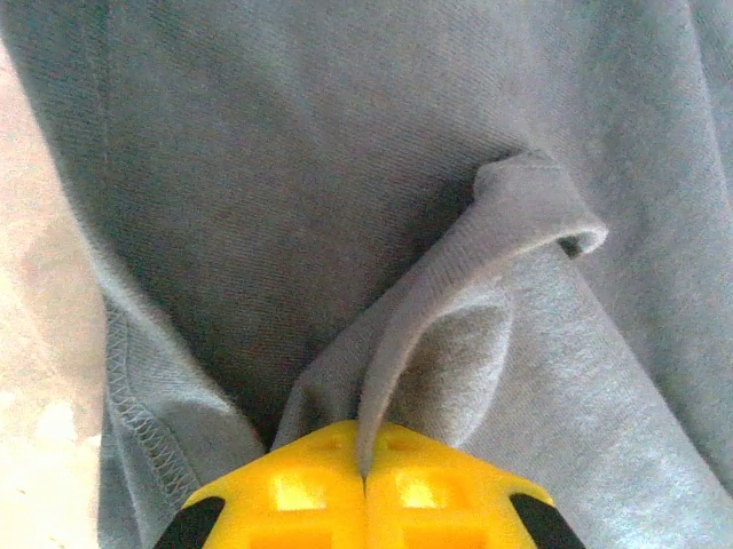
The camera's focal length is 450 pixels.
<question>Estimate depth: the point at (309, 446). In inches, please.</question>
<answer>approximately 3.1 inches</answer>
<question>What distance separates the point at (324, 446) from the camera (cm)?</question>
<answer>approximately 7.8 centimetres</answer>
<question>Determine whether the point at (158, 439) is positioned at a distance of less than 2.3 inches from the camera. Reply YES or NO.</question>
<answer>NO</answer>
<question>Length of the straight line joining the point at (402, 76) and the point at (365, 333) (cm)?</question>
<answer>approximately 5.0 centimetres</answer>
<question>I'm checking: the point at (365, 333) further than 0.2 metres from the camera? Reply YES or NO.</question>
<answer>NO</answer>
